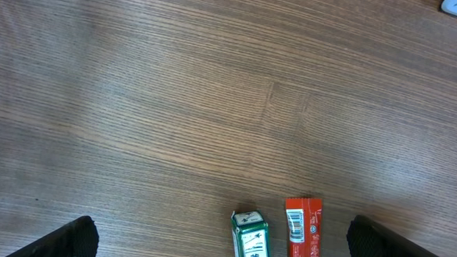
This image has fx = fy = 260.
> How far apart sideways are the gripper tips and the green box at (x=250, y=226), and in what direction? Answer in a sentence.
The off-center distance of the green box at (x=250, y=226) from the gripper centerline is 24 millimeters right.
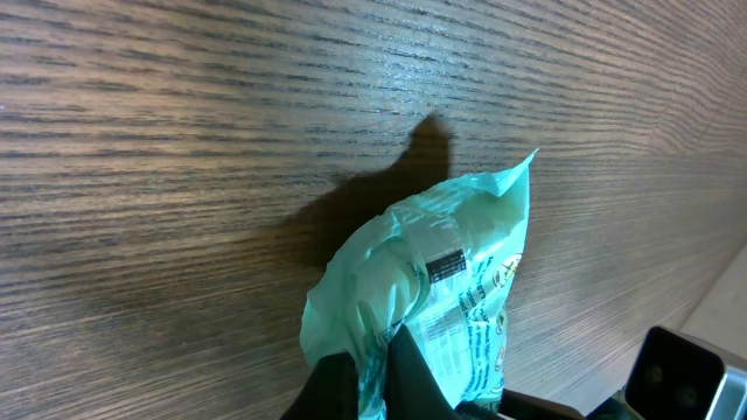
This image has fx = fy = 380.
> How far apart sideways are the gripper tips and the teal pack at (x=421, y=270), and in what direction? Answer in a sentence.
The off-center distance of the teal pack at (x=421, y=270) from the gripper centerline is 12 millimeters right.
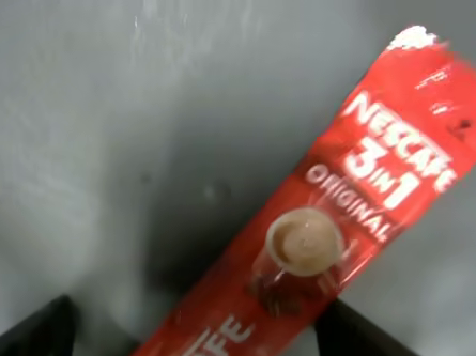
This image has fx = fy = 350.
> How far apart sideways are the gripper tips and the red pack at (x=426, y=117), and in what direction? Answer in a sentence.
The off-center distance of the red pack at (x=426, y=117) from the gripper centerline is 53 millimeters right.
